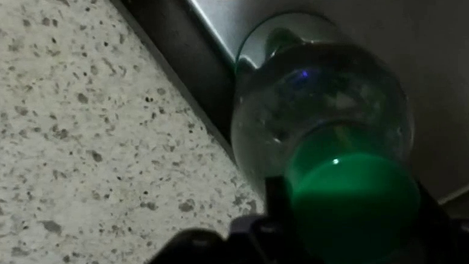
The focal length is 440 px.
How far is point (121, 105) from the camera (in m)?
0.227
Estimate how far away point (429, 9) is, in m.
0.365
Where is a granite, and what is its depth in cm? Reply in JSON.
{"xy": [49, 162], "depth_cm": 24.0}
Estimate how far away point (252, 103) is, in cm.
19.3
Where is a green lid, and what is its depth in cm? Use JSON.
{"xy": [353, 189], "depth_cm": 13.6}
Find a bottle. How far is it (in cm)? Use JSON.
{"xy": [323, 121], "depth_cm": 16.6}
